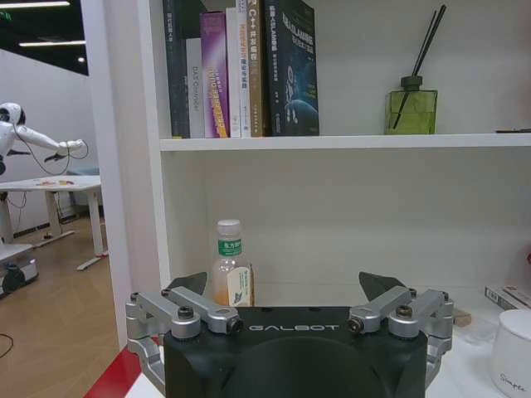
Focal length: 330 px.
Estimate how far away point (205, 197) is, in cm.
75.7
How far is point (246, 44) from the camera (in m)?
0.509
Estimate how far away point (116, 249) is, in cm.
81.5
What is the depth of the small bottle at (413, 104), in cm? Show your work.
Real size ≈ 9.6 cm
Edge pixels: (386, 104), (435, 105)
Size in the image = √((435 − 386)² + (105 − 104)²) = 49 px
Distance from the camera = focal length × real size / size in the image = 330 × 9.6 / 49 = 64.7 cm
